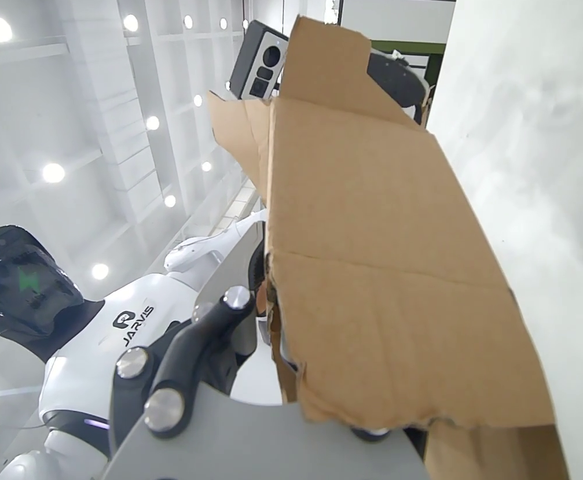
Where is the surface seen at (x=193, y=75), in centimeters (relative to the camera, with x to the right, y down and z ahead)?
(-195.7, -326.5, 508.0)

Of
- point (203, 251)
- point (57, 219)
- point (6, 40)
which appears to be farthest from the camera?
point (57, 219)

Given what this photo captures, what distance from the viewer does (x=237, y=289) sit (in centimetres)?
8.9

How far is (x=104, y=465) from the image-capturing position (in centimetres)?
40.6

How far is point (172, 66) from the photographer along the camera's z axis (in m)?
4.596

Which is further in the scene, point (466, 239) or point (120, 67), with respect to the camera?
point (120, 67)

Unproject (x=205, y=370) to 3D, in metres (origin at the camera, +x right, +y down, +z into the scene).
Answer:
(-0.022, 0.033, 0.071)

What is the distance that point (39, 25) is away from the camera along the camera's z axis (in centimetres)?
296.0

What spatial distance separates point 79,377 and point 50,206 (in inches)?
173.71

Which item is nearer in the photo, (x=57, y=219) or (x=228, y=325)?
(x=228, y=325)

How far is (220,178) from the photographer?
21.496ft

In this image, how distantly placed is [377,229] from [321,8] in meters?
7.538

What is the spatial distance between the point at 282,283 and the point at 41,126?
4891mm

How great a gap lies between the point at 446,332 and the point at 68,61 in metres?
5.303

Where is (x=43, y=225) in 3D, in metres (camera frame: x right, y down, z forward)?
(-3.377, -0.183, 3.501)

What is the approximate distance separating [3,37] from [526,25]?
15.801 feet

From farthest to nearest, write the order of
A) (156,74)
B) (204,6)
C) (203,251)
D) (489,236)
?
(204,6) → (156,74) → (203,251) → (489,236)

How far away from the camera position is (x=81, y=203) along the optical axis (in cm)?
393.2

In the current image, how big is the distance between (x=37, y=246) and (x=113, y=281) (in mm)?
4676

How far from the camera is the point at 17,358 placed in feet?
9.380

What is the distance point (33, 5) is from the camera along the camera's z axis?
280.3 cm

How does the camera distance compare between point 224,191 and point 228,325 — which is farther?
point 224,191

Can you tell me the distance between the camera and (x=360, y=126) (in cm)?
10.8
